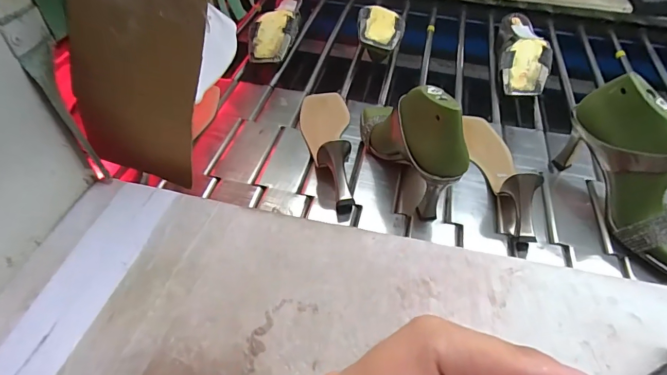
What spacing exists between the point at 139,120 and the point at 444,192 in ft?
1.247

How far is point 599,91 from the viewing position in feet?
1.619

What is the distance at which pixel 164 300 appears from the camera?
1.211ft

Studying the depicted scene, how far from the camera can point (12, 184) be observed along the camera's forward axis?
358 mm

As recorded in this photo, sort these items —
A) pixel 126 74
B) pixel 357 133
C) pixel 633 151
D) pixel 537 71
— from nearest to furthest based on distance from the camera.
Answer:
pixel 126 74 < pixel 633 151 < pixel 357 133 < pixel 537 71

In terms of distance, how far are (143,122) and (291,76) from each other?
28.42 inches

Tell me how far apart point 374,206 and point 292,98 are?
230 mm

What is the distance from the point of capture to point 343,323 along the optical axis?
1.183 ft

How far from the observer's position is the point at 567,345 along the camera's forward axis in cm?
35.7

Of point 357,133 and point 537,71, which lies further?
point 537,71

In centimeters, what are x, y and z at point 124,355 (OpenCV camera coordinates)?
(-17.3, 13.9, 33.5)

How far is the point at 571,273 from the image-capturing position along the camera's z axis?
403 millimetres

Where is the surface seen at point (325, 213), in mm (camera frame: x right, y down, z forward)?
(-10, 34, 521)

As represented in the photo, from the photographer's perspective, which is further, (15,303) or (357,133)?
(357,133)

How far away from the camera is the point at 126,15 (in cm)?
37.1

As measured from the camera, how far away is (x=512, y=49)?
0.699 metres

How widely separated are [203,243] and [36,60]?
0.720 ft

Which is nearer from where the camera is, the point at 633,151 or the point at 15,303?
the point at 15,303

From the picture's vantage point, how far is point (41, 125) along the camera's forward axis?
0.376m

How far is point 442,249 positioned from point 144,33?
358 millimetres

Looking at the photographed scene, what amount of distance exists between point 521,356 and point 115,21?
1.367ft

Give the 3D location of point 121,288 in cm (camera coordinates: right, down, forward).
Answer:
(-19.8, 9.4, 37.7)

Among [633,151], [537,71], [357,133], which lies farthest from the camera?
[537,71]
